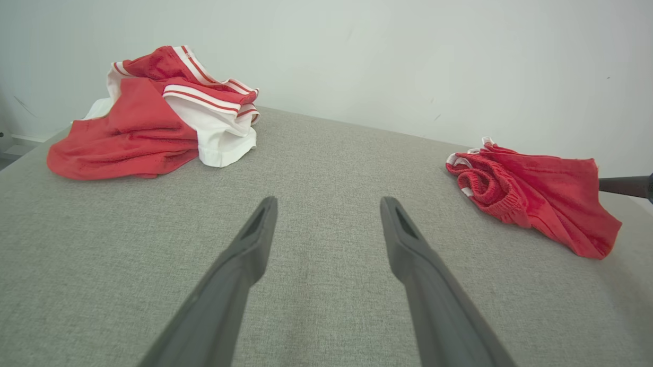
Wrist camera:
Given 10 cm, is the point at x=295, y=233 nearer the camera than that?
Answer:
no
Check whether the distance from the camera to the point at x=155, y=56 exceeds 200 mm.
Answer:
yes
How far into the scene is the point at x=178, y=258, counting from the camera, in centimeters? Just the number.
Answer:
19.7
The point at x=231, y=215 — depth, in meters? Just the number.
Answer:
0.233
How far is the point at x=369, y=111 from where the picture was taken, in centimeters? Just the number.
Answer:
62.5
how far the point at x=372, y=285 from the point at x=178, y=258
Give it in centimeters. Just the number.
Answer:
15.2
